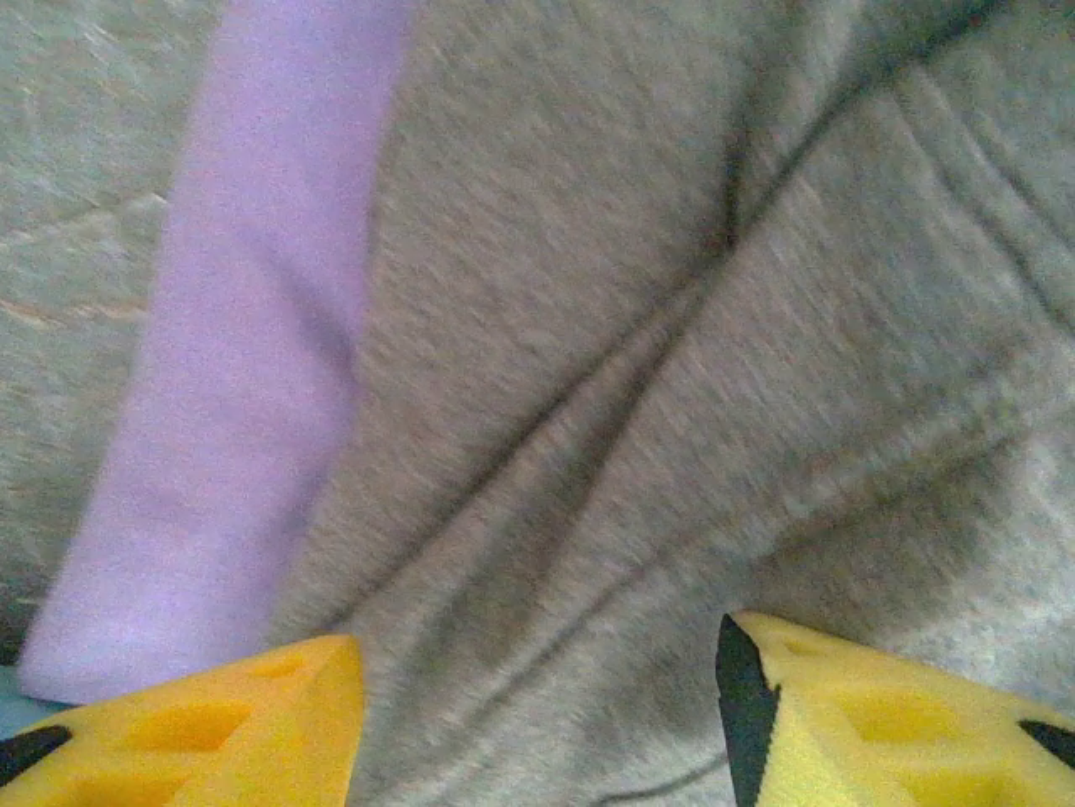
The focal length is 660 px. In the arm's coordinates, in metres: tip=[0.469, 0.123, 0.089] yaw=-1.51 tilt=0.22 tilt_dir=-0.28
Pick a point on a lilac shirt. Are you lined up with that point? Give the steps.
Lilac shirt: at (254, 337)
Going straight down, the gripper lands at: (534, 617)
Offset right in the image: about -0.057 m
Offset up in the image: about 0.038 m
Image right, in the arm's axes = (cos(yaw), sin(yaw)) = (cos(-1.51), sin(-1.51)) = (0.061, -0.998)
Image up, in the arm's axes = (-sin(yaw), cos(yaw)) = (0.998, 0.061)
Move = offset right * image right + offset up * image up = -0.057 * (0.061, -0.998) + 0.038 * (0.998, 0.061) = (0.034, 0.059) m
Target = tip + move = (0.469, 0.123) + (0.034, 0.059) = (0.503, 0.182) m
Length of the move = sqrt(0.034^2 + 0.059^2) = 0.068 m
Lined up (within 0.02 m)? 0.068 >= 0.02, so no
